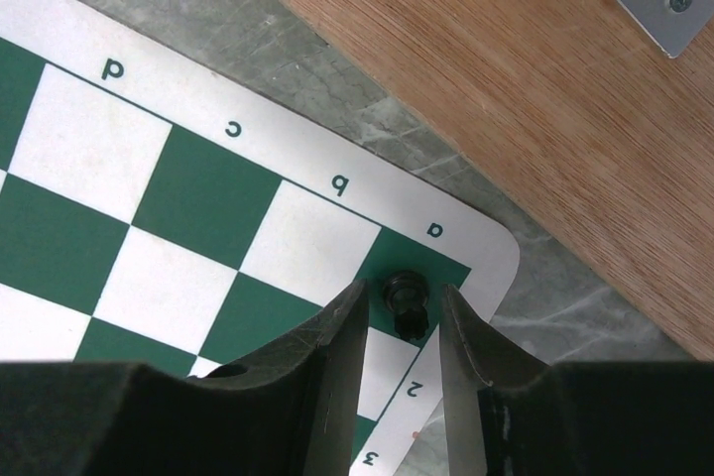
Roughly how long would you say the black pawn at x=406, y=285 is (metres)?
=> 0.024 m
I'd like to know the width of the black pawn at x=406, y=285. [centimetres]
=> 1.4 cm
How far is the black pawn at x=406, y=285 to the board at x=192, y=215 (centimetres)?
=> 7.6 cm
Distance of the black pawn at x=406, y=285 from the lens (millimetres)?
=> 154 mm
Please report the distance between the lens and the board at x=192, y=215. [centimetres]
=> 14.2 cm
